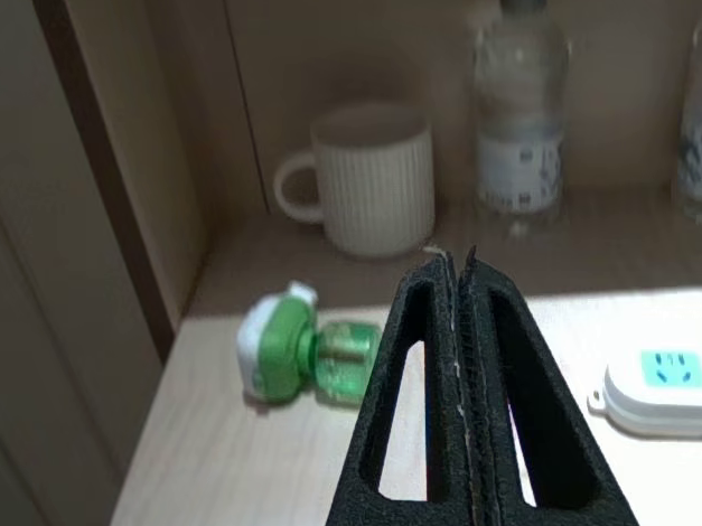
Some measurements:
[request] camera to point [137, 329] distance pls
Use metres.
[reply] 0.544 meters
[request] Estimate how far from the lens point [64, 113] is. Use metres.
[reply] 0.430 meters
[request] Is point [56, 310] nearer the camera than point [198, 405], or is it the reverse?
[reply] Point [198, 405]
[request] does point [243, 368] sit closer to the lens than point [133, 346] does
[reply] Yes
